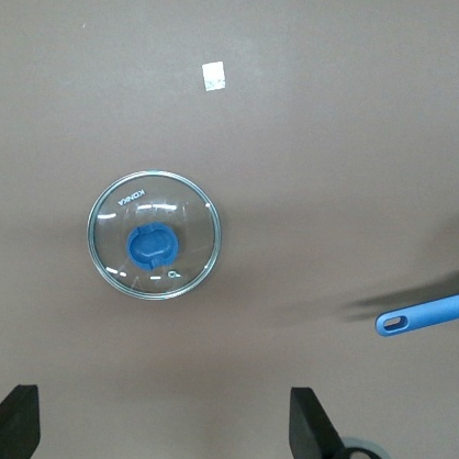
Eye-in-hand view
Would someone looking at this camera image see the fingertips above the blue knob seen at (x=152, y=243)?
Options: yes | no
no

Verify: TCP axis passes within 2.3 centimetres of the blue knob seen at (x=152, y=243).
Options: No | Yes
No

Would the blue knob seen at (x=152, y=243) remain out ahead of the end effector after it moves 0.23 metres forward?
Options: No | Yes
Yes

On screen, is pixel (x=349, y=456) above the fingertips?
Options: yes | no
no

